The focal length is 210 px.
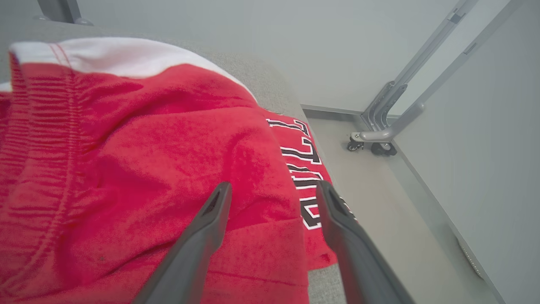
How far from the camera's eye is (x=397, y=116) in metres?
0.92

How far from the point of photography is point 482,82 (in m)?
0.56

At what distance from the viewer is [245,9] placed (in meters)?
0.53

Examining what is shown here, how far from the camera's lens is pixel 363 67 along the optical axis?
72.9 cm

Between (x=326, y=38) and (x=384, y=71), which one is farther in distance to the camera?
(x=384, y=71)

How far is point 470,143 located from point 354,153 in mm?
341

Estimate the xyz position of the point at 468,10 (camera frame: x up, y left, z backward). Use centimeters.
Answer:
(42.3, -59.2, -61.8)

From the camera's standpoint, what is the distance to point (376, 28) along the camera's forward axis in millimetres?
633

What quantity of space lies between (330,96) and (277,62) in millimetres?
256

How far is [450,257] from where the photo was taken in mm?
628

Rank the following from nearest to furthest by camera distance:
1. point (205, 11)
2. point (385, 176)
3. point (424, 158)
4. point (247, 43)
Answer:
point (205, 11)
point (247, 43)
point (424, 158)
point (385, 176)

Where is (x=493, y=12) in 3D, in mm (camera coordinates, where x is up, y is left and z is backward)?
(396, -631, -574)

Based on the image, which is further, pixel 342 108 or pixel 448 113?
pixel 342 108

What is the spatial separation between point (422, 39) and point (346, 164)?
1.546 feet

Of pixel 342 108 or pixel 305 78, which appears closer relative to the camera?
pixel 305 78

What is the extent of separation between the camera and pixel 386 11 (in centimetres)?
60.3

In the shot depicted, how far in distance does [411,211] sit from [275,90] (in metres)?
0.69

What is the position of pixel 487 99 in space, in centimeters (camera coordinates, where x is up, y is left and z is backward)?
(14.0, -57.8, -54.4)

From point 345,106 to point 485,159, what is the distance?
0.47m

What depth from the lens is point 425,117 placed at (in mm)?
689

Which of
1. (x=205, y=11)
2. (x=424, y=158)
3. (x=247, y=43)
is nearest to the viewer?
(x=205, y=11)

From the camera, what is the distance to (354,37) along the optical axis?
0.64 m

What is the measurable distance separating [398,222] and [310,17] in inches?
26.04
